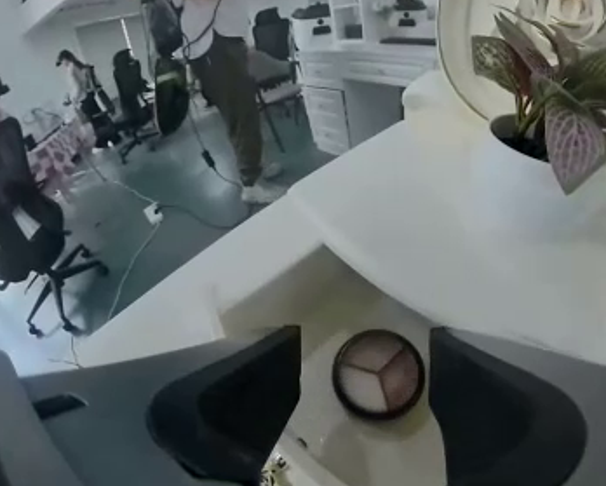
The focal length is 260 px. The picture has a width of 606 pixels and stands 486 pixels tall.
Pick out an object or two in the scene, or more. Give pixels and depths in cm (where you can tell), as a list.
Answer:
- round compact (378, 373)
- potted plant (559, 98): 5.7 cm
- drawer floor (340, 465)

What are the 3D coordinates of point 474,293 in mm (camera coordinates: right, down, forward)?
(67, 23, 92)

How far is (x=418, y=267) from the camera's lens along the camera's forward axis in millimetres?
107

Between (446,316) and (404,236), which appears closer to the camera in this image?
(446,316)

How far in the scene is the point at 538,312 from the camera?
7.8 cm

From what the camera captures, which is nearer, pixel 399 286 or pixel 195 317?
pixel 399 286

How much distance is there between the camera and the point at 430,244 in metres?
0.11

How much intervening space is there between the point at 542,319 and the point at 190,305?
0.844 ft

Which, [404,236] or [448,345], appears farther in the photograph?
[404,236]

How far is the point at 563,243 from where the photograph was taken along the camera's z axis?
0.286 feet

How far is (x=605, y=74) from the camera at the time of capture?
0.137 feet

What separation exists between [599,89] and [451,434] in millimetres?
144

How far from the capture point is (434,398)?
0.09 meters

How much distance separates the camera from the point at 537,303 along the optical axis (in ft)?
0.26

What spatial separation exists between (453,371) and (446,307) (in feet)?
0.08

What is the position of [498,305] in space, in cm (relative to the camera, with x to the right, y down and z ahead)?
(7.5, 2.8, 8.6)

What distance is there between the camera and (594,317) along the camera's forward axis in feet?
0.21

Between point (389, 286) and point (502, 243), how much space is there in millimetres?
58
